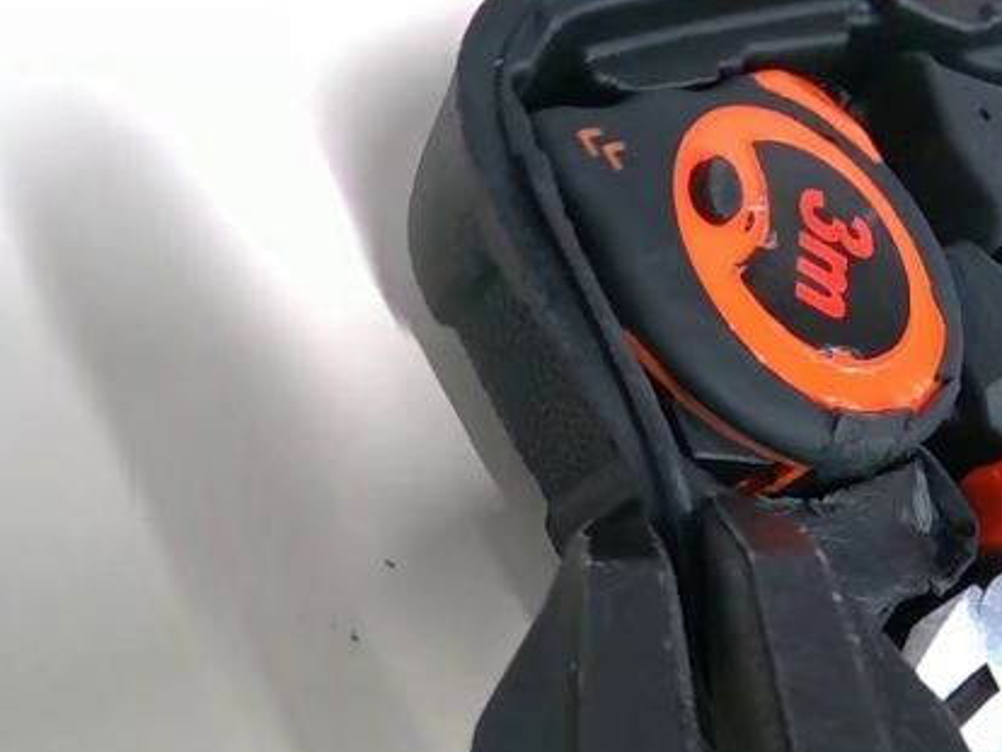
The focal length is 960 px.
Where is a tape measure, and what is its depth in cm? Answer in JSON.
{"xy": [775, 279], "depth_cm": 11.4}
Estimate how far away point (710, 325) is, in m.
0.108
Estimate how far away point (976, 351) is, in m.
0.134
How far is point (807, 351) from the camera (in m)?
0.112
